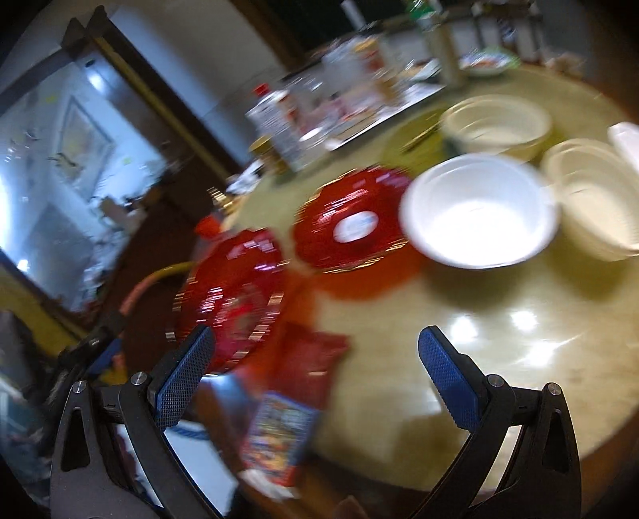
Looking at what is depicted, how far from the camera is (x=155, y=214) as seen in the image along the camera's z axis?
1.081 m

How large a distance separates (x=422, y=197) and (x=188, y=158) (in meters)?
1.588

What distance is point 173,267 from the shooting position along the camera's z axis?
1025mm

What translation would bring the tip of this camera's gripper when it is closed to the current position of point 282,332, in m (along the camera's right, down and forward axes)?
(-0.039, 0.043, 0.136)

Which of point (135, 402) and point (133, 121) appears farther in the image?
point (133, 121)

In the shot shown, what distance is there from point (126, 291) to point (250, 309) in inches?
38.55

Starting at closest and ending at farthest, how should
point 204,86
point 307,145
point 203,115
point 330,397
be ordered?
1. point 330,397
2. point 307,145
3. point 204,86
4. point 203,115

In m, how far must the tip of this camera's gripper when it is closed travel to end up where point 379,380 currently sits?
0.117

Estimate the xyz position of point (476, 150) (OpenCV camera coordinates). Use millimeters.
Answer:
(169, -117, 202)

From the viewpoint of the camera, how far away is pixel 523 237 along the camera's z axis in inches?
5.59

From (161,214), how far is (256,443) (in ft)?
4.179

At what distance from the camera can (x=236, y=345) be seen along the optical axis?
267mm

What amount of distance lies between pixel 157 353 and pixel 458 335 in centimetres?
118.0

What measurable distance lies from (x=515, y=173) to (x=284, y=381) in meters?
0.296

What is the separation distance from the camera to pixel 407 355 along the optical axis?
0.202 meters

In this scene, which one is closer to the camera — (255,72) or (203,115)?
(255,72)

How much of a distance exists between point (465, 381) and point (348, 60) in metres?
0.567

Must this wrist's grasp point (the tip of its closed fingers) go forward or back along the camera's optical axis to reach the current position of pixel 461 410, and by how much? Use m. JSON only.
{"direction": "back", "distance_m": 0.066}

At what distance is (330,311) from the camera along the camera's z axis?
0.275 m

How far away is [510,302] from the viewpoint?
171 mm

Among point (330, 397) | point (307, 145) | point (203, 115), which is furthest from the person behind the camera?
point (203, 115)

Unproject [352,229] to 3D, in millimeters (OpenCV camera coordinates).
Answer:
(41, -36, 282)

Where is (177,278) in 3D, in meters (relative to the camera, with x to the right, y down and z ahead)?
(-0.675, 0.083, 1.059)

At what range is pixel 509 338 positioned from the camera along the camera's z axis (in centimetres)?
15.6

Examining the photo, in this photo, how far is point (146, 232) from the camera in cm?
102.1

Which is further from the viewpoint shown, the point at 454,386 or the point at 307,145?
the point at 307,145

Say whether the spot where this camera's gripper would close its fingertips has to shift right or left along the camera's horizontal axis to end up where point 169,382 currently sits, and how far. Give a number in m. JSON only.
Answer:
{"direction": "left", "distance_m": 0.052}
